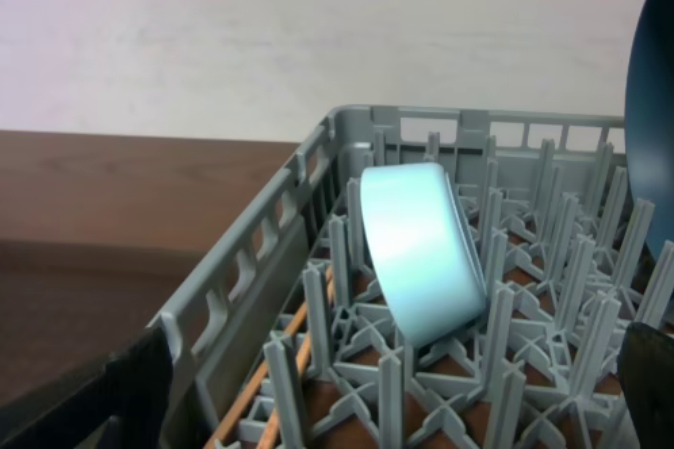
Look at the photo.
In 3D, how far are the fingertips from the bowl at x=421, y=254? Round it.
5 in

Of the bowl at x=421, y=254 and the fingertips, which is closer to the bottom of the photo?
the fingertips

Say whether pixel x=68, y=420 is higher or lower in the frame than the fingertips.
lower

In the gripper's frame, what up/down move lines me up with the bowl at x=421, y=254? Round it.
down: 2 in

